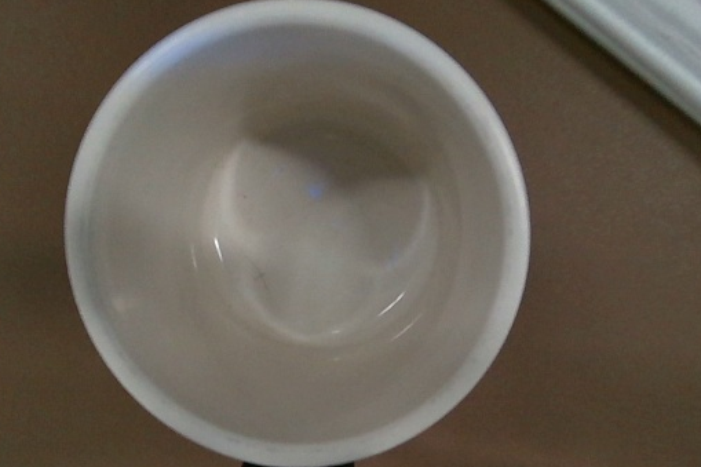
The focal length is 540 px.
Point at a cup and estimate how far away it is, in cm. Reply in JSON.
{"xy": [296, 205], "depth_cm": 17.6}
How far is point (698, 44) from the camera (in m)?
0.195
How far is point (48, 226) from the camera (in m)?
0.219
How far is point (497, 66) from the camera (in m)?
0.204
